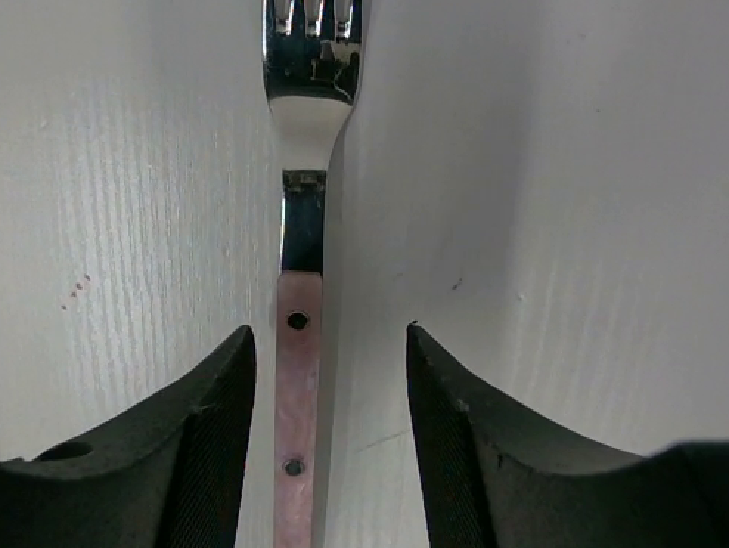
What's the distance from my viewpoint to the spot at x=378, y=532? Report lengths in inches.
7.3 inches
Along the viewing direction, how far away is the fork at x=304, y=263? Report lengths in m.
0.148 metres
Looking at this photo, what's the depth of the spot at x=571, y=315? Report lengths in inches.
6.3 inches
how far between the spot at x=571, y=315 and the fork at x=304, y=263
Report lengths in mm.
74 millimetres
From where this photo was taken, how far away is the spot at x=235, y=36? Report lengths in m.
0.136 metres
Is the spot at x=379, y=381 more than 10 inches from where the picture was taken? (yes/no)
no
